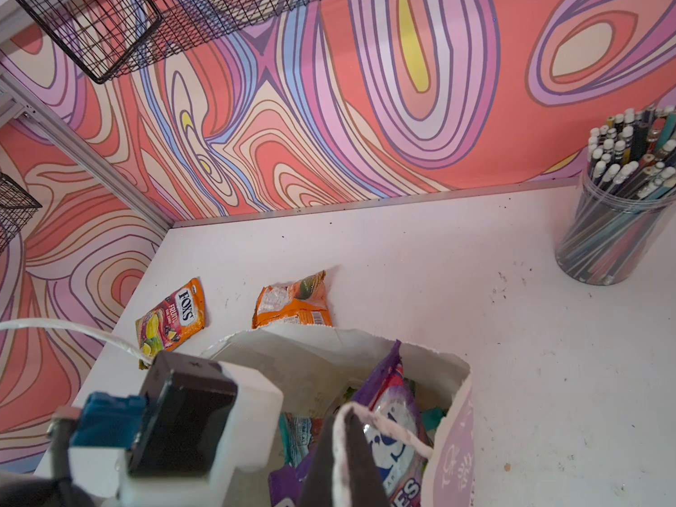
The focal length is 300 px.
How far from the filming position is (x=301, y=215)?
675 millimetres

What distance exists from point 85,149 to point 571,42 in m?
0.930

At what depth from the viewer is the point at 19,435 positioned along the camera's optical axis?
0.588m

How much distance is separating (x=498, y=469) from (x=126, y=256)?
2.919ft

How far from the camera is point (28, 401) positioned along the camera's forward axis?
603mm

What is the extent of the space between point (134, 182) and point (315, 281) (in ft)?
1.941

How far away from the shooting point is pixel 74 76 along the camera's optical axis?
0.569 meters

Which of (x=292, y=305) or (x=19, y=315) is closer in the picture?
(x=292, y=305)

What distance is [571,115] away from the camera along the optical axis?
0.441 metres

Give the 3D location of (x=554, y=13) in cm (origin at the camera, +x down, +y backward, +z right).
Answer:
(-26.4, -36.2, 25.4)

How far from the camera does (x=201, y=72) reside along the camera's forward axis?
0.516m

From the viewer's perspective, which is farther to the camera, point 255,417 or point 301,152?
point 301,152

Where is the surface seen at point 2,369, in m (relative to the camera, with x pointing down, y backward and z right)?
(0.209, -0.572, -0.645)

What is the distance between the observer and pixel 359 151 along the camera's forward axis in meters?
0.568

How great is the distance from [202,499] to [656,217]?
424mm

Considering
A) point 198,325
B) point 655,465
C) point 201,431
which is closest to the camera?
point 201,431

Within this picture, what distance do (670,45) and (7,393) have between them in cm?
115.8

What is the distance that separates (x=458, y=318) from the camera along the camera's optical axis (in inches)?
17.01

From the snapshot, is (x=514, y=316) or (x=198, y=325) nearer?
(x=514, y=316)

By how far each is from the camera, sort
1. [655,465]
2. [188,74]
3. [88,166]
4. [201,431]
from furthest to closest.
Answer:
[88,166] > [188,74] > [655,465] > [201,431]

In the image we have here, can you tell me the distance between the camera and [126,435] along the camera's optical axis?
0.100 m

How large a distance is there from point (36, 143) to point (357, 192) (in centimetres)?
68.2

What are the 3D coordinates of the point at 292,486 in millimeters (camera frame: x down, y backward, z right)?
(120, -164, -25)
